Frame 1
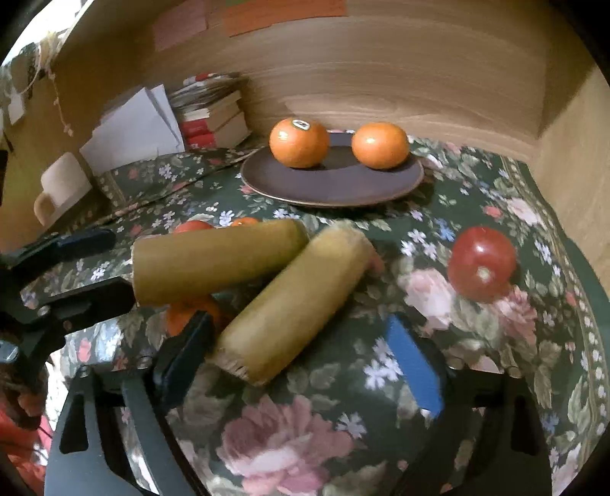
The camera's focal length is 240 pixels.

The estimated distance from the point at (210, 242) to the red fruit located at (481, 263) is 15.3 cm.
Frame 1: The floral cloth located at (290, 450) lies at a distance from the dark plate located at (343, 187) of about 21.7 cm.
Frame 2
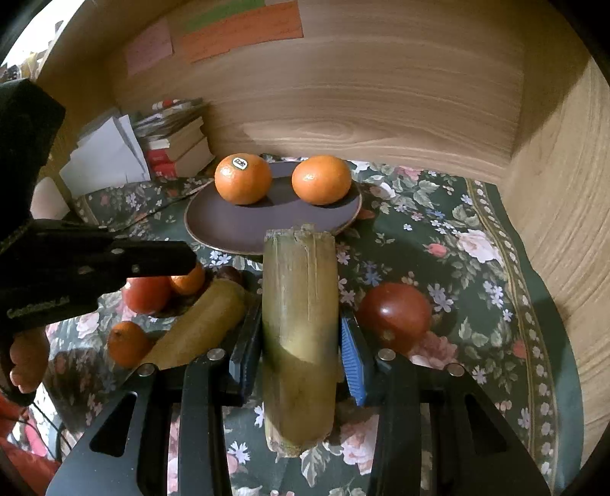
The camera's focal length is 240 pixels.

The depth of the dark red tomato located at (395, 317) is 11.8 cm.
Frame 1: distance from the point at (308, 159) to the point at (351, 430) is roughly 23.6 cm
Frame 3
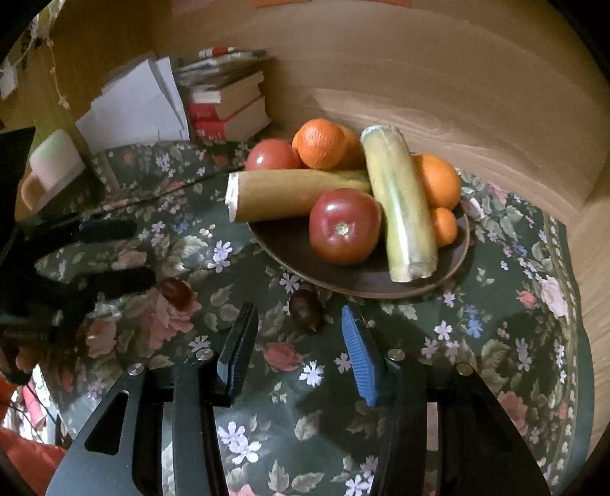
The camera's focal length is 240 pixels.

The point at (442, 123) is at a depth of 21.7 cm.
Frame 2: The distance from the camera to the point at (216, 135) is 37.6 cm.
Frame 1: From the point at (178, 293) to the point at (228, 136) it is 32.2 cm.
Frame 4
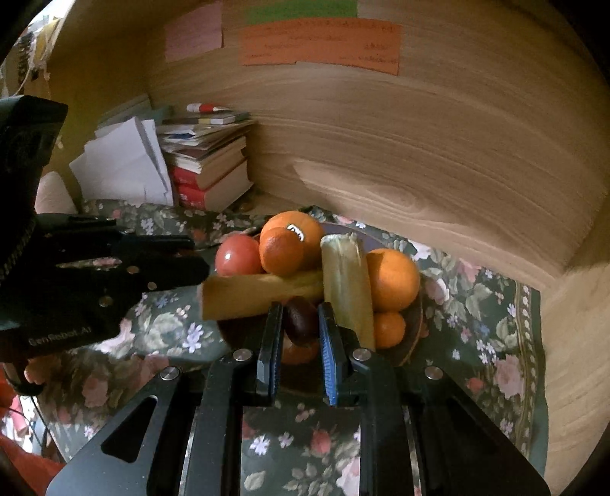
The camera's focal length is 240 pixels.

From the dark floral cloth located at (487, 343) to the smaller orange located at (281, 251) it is 24.3 cm.
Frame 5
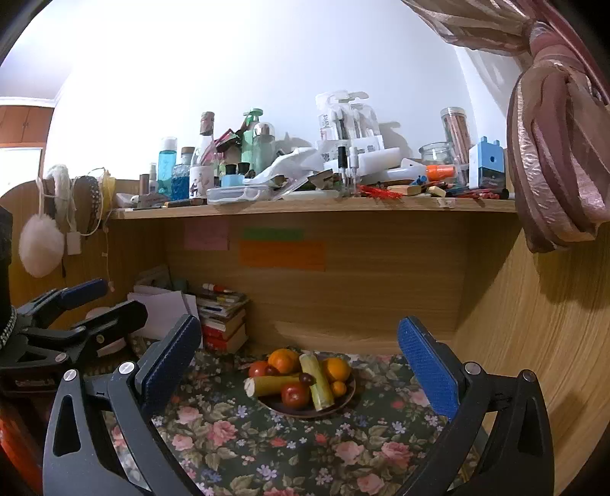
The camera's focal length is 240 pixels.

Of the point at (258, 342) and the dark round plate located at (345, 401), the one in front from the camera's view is the dark round plate located at (345, 401).
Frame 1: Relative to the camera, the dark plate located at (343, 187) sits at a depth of 22.3 cm.
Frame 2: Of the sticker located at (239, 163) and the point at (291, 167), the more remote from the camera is the point at (291, 167).
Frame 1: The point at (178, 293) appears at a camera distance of 10.9 cm.
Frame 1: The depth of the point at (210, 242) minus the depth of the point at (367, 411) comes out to 2.5 cm.
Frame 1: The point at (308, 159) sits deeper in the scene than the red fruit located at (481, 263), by 13.0 cm.
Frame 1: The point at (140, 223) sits 24.4 cm from the camera.
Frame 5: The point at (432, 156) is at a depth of 31.0 cm.
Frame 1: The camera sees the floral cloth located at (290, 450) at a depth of 8.2 cm.
